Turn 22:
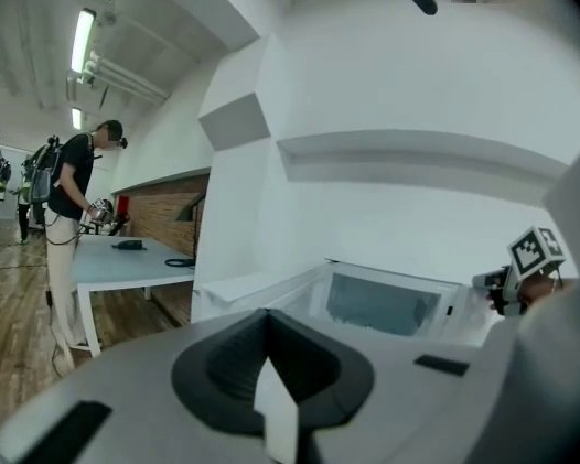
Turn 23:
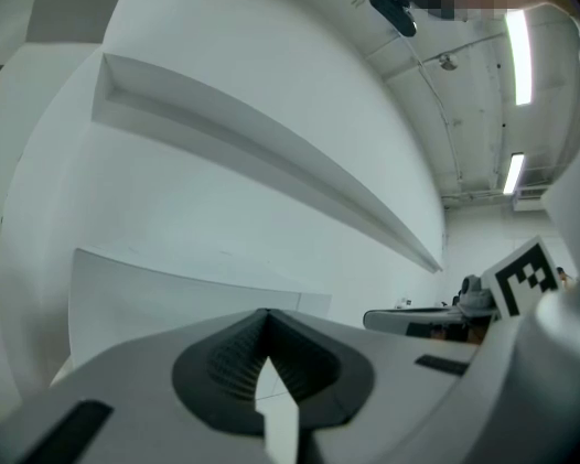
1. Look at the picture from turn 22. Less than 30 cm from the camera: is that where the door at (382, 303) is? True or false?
False
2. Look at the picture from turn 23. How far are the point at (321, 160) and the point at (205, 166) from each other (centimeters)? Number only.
44.6
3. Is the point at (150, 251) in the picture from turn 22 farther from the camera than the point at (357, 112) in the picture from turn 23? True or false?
True
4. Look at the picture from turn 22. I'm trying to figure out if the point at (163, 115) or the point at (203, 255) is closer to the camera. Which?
point at (203, 255)
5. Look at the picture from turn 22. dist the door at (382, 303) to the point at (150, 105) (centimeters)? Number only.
412.2
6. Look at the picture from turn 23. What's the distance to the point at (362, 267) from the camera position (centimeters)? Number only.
104.8
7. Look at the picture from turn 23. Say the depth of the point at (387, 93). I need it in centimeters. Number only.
128.5
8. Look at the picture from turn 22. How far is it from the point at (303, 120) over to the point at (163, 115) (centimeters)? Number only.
216.7
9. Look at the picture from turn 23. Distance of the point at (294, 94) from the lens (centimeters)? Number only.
51.6
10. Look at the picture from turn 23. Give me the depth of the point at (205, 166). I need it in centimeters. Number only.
49.0
